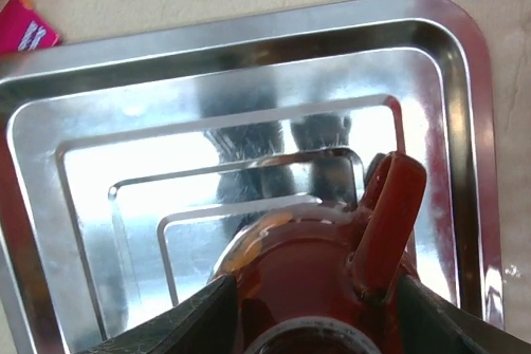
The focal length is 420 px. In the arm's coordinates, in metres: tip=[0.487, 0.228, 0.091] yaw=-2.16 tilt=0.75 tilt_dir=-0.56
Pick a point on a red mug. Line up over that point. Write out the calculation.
Red mug: pixel (312, 334)
Where the gripper would land: (316, 284)
Gap right in the picture ~ -0.001 m
Gap up in the picture ~ -0.014 m
Picture right, in the arm's axes = (cos(yaw), sin(yaw)) = (cos(-2.16), sin(-2.16)) = (-0.556, -0.831)
Picture up, in the arm's axes = (-sin(yaw), cos(yaw)) = (0.831, -0.556)
Move = gap right * picture right + gap up * picture up = -0.001 * (-0.556, -0.831) + (-0.014) * (0.831, -0.556) = (-0.011, 0.009) m
Goal = tip + move = (0.487, 0.228) + (-0.011, 0.009) = (0.476, 0.237) m
Distance to move = sqrt((-0.011)**2 + 0.009**2) = 0.014 m
Already lined up (within 0.02 m)? 0.014 < 0.02, so yes
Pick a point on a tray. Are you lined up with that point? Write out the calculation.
Tray: pixel (80, 132)
Where the gripper would land: (316, 284)
Gap right in the picture ~ -0.122 m
Gap up in the picture ~ 0.062 m
Picture right, in the arm's axes = (cos(yaw), sin(yaw)) = (cos(-2.16), sin(-2.16)) = (-0.556, -0.831)
Picture up, in the arm's axes = (-sin(yaw), cos(yaw)) = (0.831, -0.556)
Move = gap right * picture right + gap up * picture up = -0.122 * (-0.556, -0.831) + 0.062 * (0.831, -0.556) = (0.119, 0.067) m
Goal = tip + move = (0.487, 0.228) + (0.119, 0.067) = (0.606, 0.295) m
Distance to move = sqrt(0.119**2 + 0.067**2) = 0.137 m
Lined up (within 0.02 m)? 0.137 >= 0.02, so no
